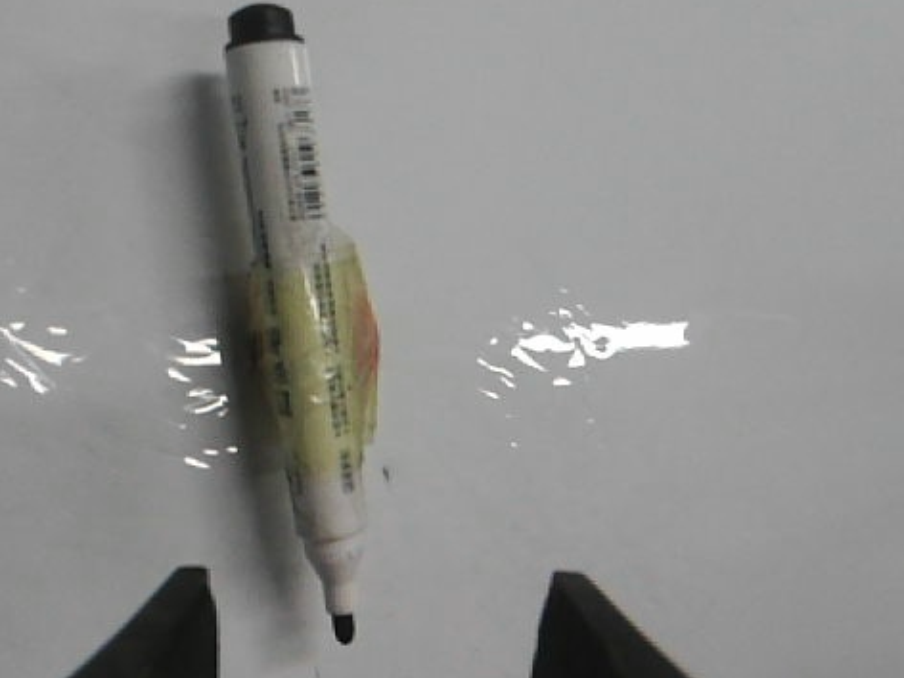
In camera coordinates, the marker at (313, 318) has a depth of 18.9 centimeters.
